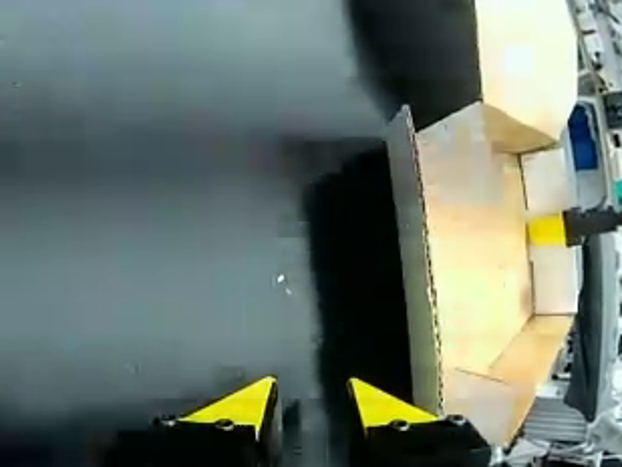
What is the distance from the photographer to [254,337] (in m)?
0.11

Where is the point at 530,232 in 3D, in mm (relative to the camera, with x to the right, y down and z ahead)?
(175, 0, 309)

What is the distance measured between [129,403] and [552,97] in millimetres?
293

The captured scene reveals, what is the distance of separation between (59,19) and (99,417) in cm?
9.0

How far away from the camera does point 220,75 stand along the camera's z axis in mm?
110

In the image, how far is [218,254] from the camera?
0.348 feet

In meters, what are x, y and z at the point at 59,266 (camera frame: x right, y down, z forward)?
(-0.051, 0.007, 0.076)

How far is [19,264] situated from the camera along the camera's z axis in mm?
69

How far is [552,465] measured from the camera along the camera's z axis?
3.11m

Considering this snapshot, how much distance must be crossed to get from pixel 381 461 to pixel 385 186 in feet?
0.37

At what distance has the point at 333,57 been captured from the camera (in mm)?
147

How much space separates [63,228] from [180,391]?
0.05 metres

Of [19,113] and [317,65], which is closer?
[19,113]

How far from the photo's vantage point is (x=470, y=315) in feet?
0.70

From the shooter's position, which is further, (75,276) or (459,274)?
(459,274)

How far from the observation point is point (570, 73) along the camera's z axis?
283 mm

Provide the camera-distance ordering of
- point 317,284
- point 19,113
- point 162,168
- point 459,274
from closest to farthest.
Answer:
point 19,113
point 162,168
point 317,284
point 459,274
